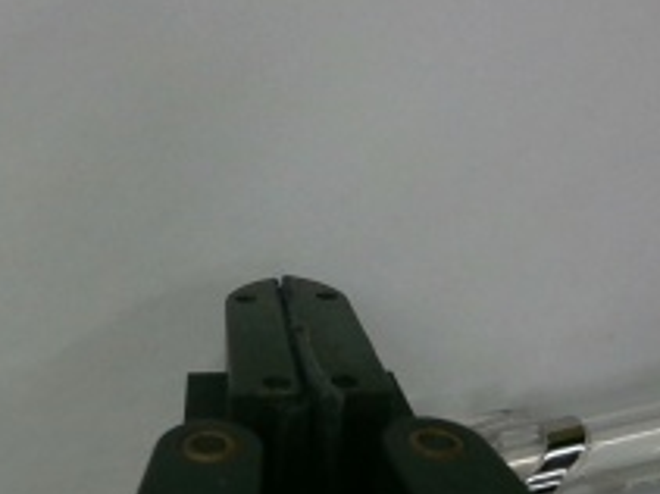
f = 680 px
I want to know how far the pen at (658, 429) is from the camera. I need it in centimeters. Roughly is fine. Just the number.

11

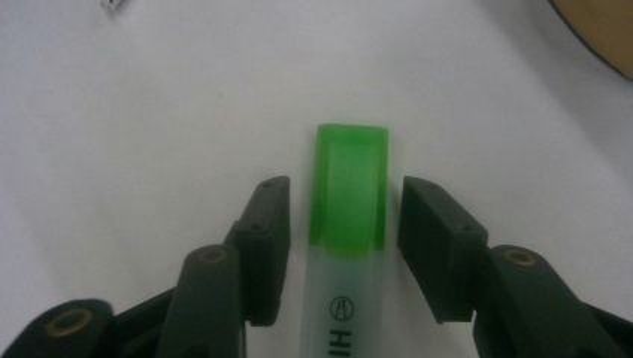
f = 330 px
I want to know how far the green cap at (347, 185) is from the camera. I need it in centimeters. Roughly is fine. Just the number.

10

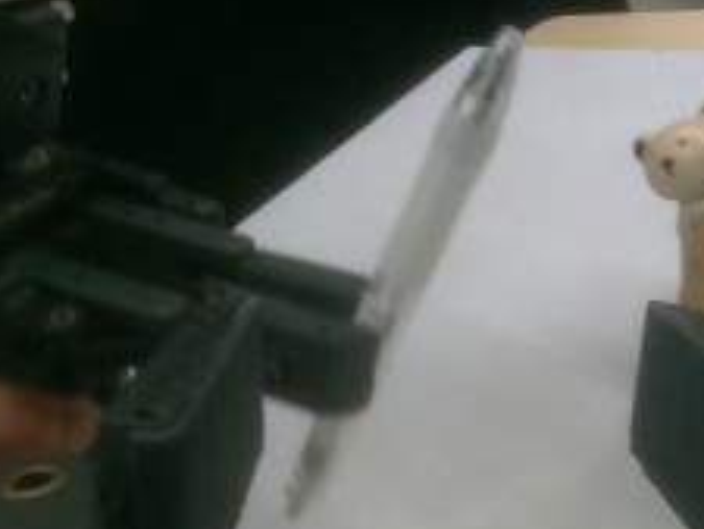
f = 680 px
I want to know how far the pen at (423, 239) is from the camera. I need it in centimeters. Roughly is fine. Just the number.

14

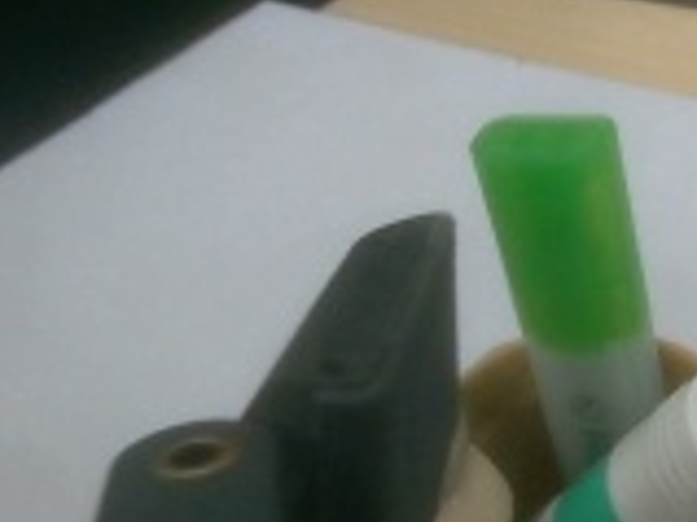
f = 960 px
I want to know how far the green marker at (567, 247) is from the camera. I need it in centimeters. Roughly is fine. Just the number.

16

